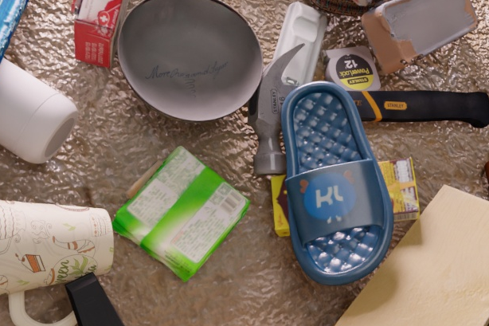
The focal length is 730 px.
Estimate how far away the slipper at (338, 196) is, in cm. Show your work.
Edge pixels: (321, 81), (349, 283)
True span across the view ≈ 20.0 cm
Apparent span = √((349 − 321)² + (283 − 81)²) = 204 px
Distance = focal length × true span ÷ apparent span = 730 × 20.0 ÷ 204 = 71.6 cm
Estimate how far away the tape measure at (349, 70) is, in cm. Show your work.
Edge pixels: (325, 73), (377, 73)
True span across the view ≈ 6.2 cm
Apparent span = 377 − 325 = 52 px
Distance = focal length × true span ÷ apparent span = 730 × 6.2 ÷ 52 = 87.0 cm
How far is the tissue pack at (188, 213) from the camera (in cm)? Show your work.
Edge pixels: (212, 170), (147, 253)
True span across the view ≈ 10.3 cm
Apparent span = √((212 − 147)² + (253 − 170)²) = 105 px
Distance = focal length × true span ÷ apparent span = 730 × 10.3 ÷ 105 = 71.6 cm
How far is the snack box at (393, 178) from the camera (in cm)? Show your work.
Edge pixels: (272, 207), (417, 187)
True span across the view ≈ 15.2 cm
Apparent span = √((417 − 272)² + (207 − 187)²) = 146 px
Distance = focal length × true span ÷ apparent span = 730 × 15.2 ÷ 146 = 76.0 cm
